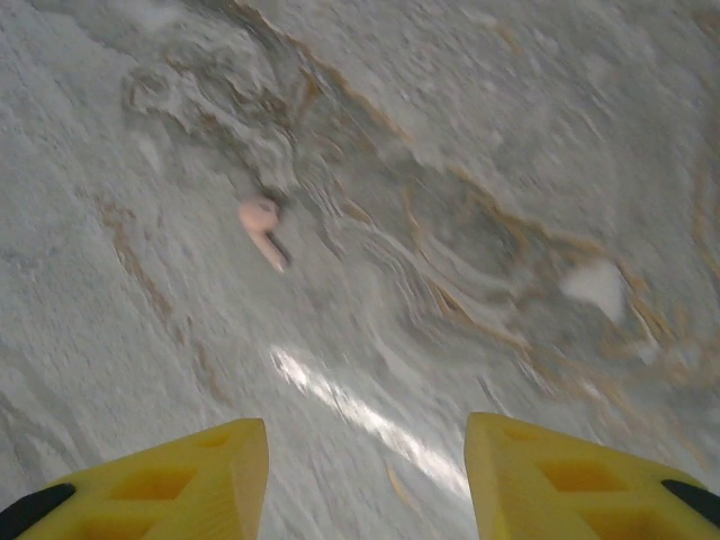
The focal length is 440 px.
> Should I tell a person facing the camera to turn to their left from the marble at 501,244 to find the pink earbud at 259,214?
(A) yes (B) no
B
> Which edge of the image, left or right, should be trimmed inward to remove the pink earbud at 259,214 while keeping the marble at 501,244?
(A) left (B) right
A
